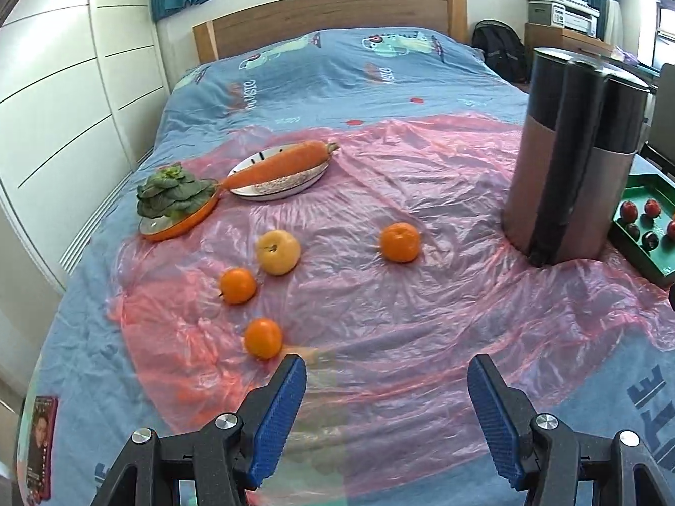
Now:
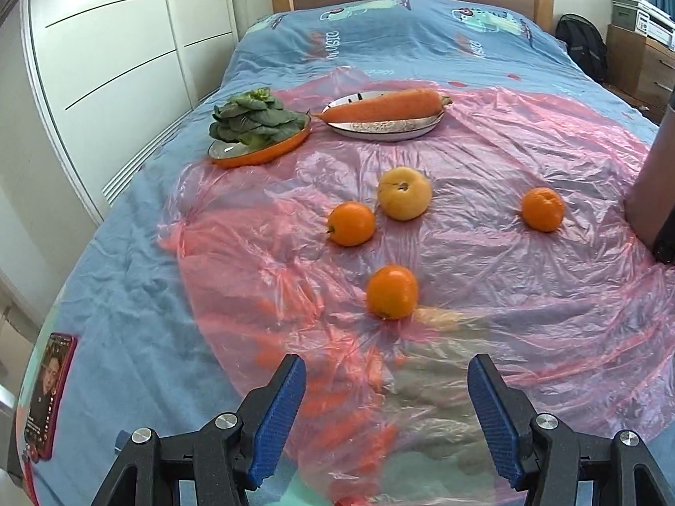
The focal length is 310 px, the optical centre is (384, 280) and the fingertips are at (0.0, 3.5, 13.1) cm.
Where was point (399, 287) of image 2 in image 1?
[264, 335]
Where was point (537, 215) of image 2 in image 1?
[391, 250]
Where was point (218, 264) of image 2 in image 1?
[147, 330]
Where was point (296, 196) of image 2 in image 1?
[200, 266]
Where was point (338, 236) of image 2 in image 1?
[228, 298]
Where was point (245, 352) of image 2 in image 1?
[169, 395]
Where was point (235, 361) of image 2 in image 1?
[163, 402]
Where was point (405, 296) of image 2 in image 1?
[270, 341]
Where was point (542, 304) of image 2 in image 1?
[387, 331]
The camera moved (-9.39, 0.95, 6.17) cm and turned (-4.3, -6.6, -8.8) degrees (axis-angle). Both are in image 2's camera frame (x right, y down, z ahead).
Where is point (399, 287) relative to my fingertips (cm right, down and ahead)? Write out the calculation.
Match in image 1: (264, 335)
Lens distortion: too large to triangulate
Depth by eye ≈ 21.6 cm
Right of the camera = (x - centre x) · depth / focal length = (399 - 384) · 21.6 / 310 = 1.0 cm
Down from the camera = (y - centre y) · depth / focal length = (287 - 280) · 21.6 / 310 = 0.5 cm
Offset = (right, down, depth) - fingertips = (1.0, 0.5, 21.6) - (0.0, 3.5, 13.1) = (1.0, -3.0, 8.5) cm
If I closed now, would that point be between the fingertips? no
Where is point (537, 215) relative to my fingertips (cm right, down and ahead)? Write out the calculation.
Match in image 1: (391, 250)
Lens distortion: too large to triangulate
Depth by eye ≈ 26.5 cm
Right of the camera ≈ 14.6 cm
Down from the camera ≈ -6.3 cm
Offset = (right, down, depth) - fingertips = (14.6, -6.3, 26.5) - (0.0, 3.5, 13.1) = (14.6, -9.8, 13.4) cm
If I closed now, would that point be between the fingertips? no
